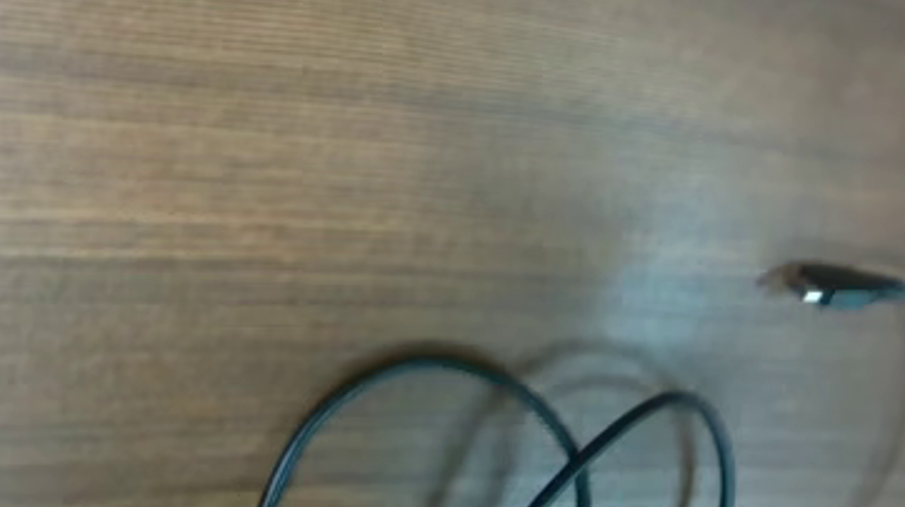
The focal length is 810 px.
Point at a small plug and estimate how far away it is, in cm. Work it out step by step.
Position in the image: (828, 285)
Edges: (763, 277), (890, 293)
Size in pixels = sqrt((890 - 763)^2 + (293 - 277)^2) = 128 px
Physical size: about 5.6 cm
Depth = focal length * physical size / size in pixels = 810 * 5.6 / 128 = 35.4 cm
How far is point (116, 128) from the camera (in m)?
0.24
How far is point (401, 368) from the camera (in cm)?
28.2
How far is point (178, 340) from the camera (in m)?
0.26
